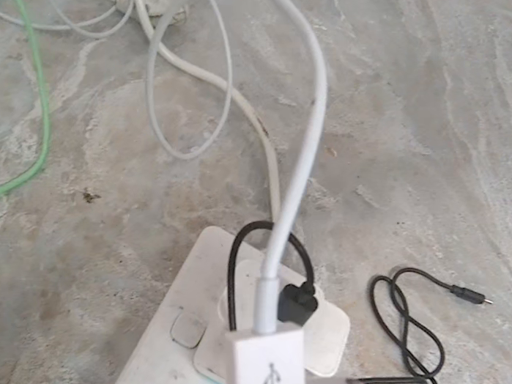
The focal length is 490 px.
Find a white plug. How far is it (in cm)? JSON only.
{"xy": [267, 358], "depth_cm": 8.0}
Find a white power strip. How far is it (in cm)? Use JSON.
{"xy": [160, 379], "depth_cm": 22.7}
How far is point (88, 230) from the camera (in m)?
0.278
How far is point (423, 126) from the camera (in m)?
0.399
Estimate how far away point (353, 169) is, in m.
0.357
